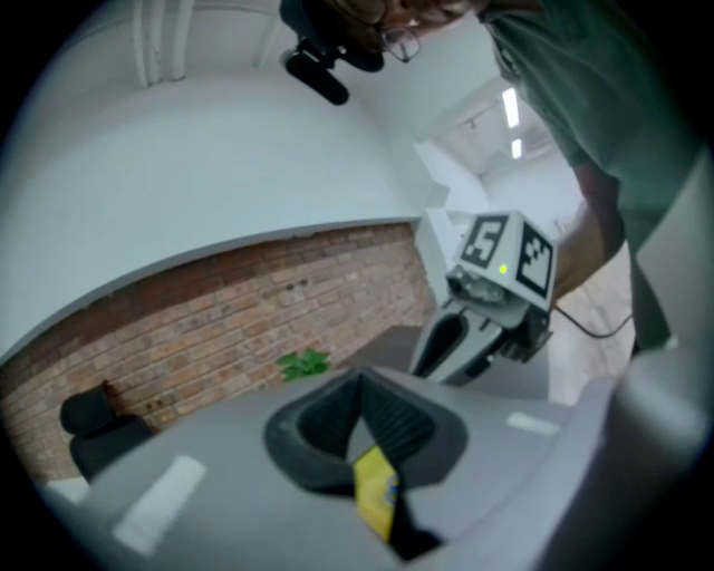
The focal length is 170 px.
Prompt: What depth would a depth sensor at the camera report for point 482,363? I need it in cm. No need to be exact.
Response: 12

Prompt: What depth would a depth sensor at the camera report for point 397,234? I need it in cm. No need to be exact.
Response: 130

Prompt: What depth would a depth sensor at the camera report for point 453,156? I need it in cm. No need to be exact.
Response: 298

